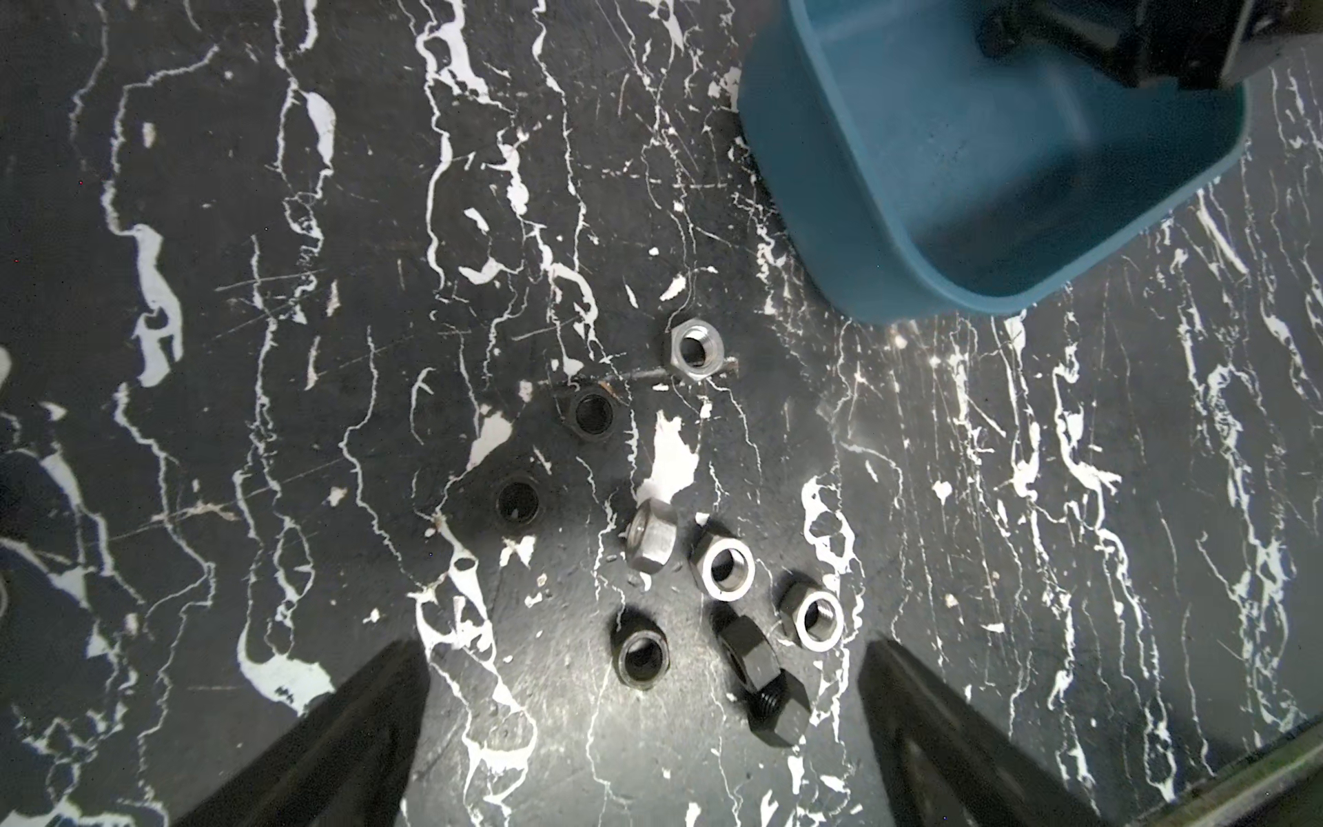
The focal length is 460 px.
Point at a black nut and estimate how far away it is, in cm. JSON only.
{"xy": [778, 708], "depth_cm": 17.7}
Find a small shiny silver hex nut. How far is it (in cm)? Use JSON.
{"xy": [695, 351], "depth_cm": 20.6}
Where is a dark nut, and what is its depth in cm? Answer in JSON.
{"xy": [755, 664], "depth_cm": 17.5}
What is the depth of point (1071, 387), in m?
0.264
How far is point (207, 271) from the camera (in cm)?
16.1
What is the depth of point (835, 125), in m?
0.160
